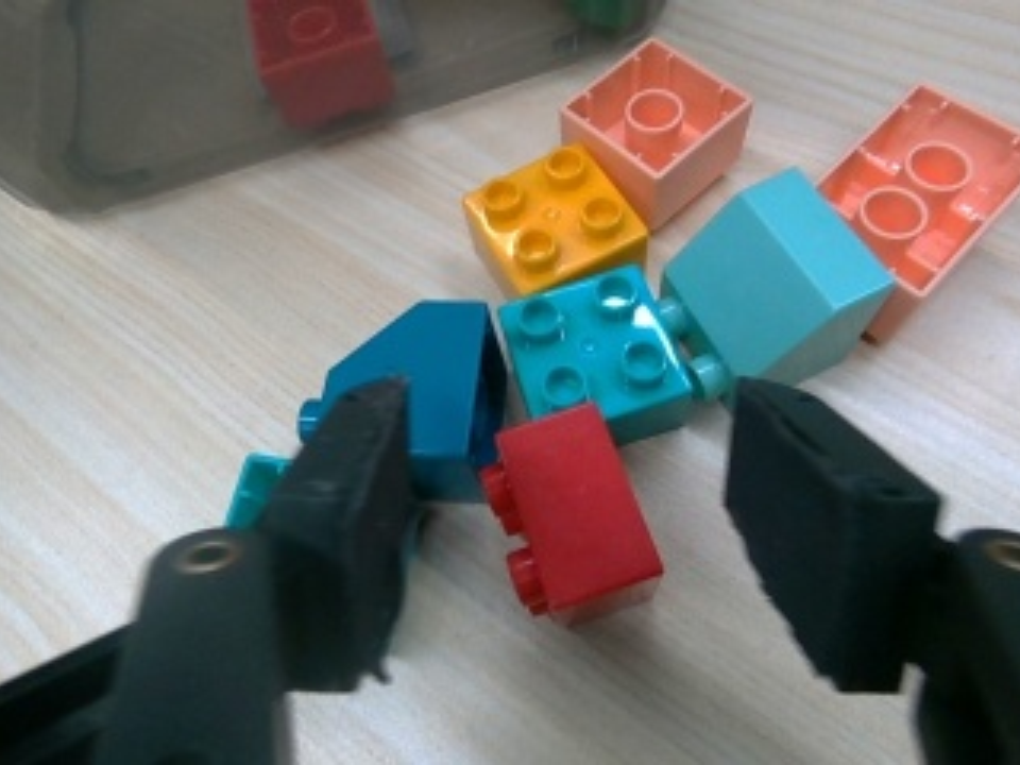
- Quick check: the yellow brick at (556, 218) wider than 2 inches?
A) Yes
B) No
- B
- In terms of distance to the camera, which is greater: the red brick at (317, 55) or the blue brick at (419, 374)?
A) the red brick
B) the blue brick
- A
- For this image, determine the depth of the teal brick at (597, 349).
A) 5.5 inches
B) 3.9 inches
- A
